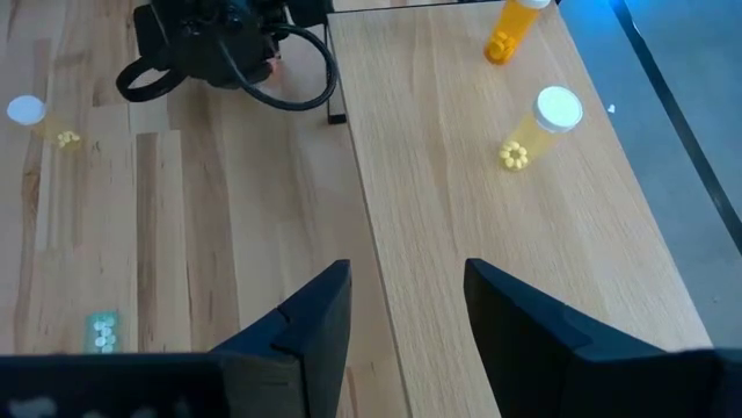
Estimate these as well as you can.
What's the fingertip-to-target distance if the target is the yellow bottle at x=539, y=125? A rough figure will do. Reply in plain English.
approx 15 cm

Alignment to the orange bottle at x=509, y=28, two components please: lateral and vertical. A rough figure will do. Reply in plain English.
Shift 8 cm right and 8 cm up.

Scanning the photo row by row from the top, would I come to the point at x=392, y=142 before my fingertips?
Yes.

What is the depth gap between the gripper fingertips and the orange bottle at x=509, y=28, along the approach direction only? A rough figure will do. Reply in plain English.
20 cm or so.

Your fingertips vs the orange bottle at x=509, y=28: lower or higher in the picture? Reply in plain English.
The fingertips are lower in the picture.

